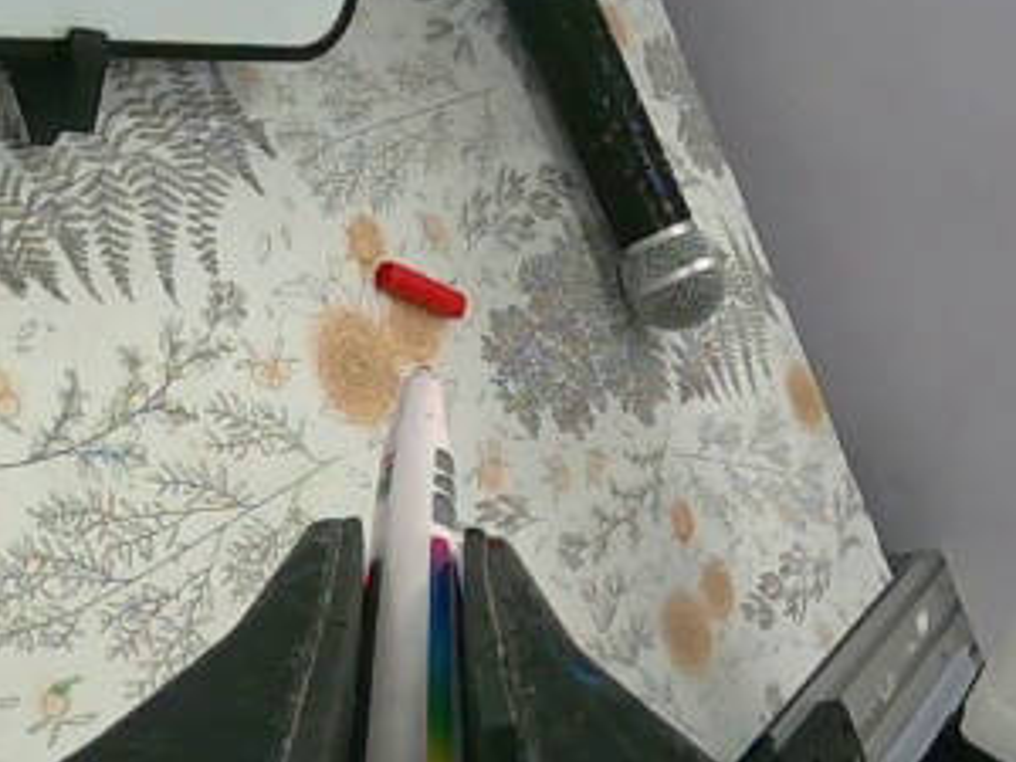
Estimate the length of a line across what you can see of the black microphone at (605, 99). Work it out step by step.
Real size ≈ 4.2 cm
Edges: (554, 121), (635, 88)
Apparent size = √((635 − 554)² + (121 − 88)²) = 87 px
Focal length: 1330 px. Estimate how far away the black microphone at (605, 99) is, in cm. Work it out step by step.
Depth = focal length × real size ÷ apparent size = 1330 × 4.2 ÷ 87 = 64.2 cm
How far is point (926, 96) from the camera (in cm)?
76.2
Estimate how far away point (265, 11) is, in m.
0.455
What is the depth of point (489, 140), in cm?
61.0
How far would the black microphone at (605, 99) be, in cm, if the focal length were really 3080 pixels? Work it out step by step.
Depth = focal length × real size ÷ apparent size = 3080 × 4.2 ÷ 87 = 148.7 cm
